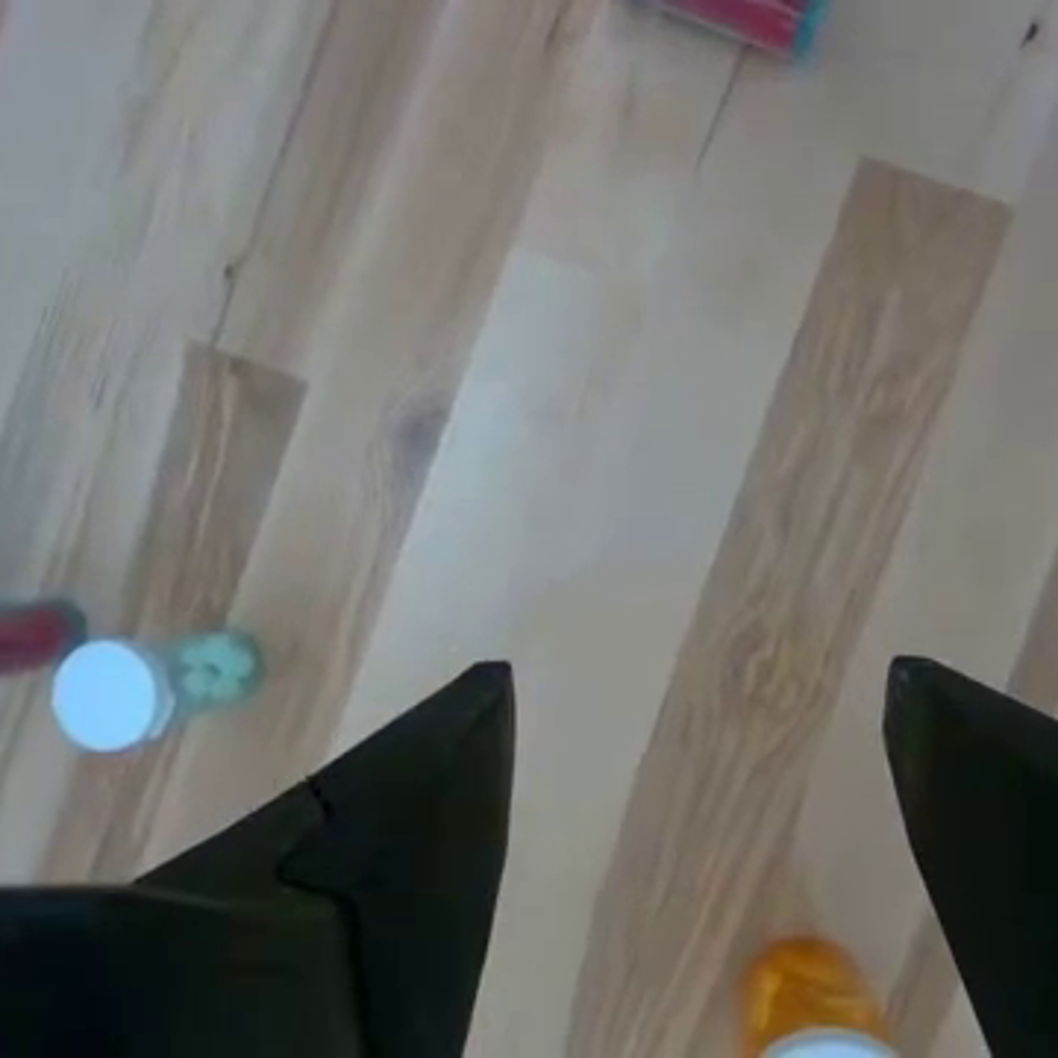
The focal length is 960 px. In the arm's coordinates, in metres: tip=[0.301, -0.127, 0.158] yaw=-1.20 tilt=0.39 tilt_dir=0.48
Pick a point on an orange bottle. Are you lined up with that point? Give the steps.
Orange bottle: at (809, 1000)
Going straight down, the gripper lands at: (676, 628)
Gap right in the picture ≈ 0.033 m
Gap up in the picture ≈ -0.094 m
Picture right, in the arm's axes = (cos(yaw), sin(yaw)) = (cos(-1.20), sin(-1.20)) = (0.362, -0.932)
Picture up, in the arm's axes = (-sin(yaw), cos(yaw)) = (0.932, 0.362)
Move = gap right * picture right + gap up * picture up = 0.033 * (0.362, -0.932) + (-0.094) * (0.932, 0.362) = (-0.076, -0.065) m
Goal = tip + move = (0.301, -0.127) + (-0.076, -0.065) = (0.225, -0.192) m
Length of the move = sqrt((-0.076)^2 + (-0.065)^2) = 0.100 m
Lined up (within 0.02 m)? 0.100 >= 0.02, so no
